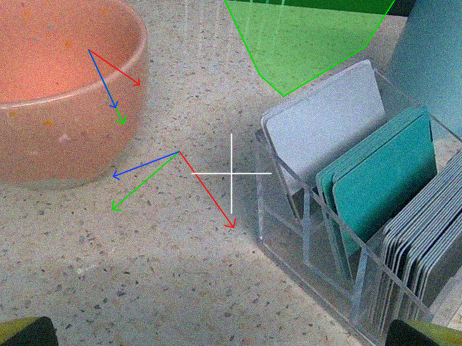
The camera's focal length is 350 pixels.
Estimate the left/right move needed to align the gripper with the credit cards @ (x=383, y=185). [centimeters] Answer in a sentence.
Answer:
The horizontal offset in the image from the tool tip to the credit cards @ (x=383, y=185) is 7.5 cm to the right.
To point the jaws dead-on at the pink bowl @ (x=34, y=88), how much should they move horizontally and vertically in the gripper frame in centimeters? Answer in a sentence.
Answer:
Lining the jaws up with the pink bowl @ (x=34, y=88) requires a translation of 11.9 cm to the left and 4.4 cm up.
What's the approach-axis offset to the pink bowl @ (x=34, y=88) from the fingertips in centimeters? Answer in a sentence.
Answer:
The axial distance from the jaws to the pink bowl @ (x=34, y=88) is 16.0 cm.
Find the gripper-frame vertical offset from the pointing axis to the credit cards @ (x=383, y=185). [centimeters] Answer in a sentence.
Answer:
In the end effector's frame, the credit cards @ (x=383, y=185)'s up/down displacement from the approach line is 1.1 cm up.
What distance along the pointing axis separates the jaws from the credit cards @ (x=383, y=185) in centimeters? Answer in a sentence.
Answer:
In the pointing direction, the distance still to close between the jaws and the credit cards @ (x=383, y=185) is 8.1 cm.
